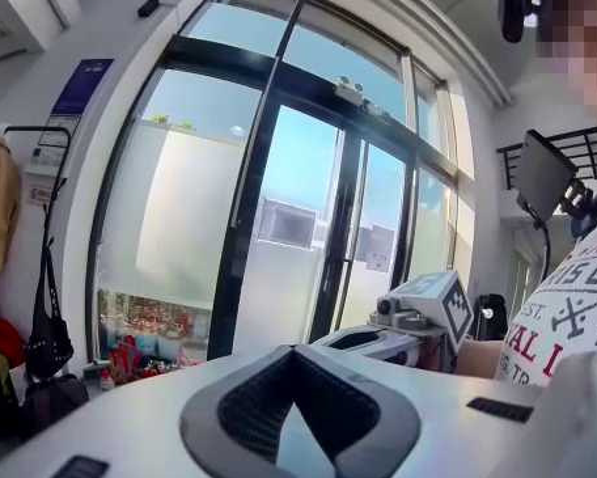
Question: For my depth test, please say which of the spot at [435, 153] and the spot at [250, 304] is the farther object. Reply in plain English.
Answer: The more distant is the spot at [435, 153].

Question: Guess how far the spot at [419, 212] is from the lens. Reply in plain English.
Answer: Estimated at 204 centimetres.

Question: Give the depth of the spot at [134, 224] relative to the camera. Reply in plain English.
Answer: The camera is 115 centimetres from the spot at [134, 224].

